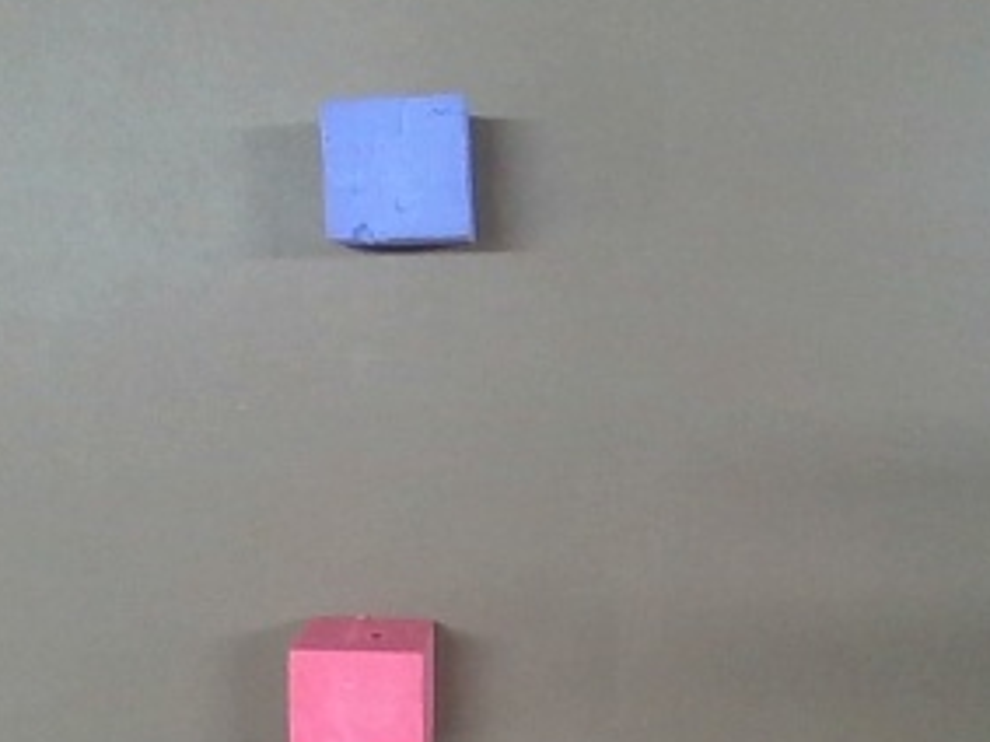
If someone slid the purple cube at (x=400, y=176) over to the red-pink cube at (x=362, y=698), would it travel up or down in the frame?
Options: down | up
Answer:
down
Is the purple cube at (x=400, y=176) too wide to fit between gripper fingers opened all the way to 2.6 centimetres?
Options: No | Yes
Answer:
Yes
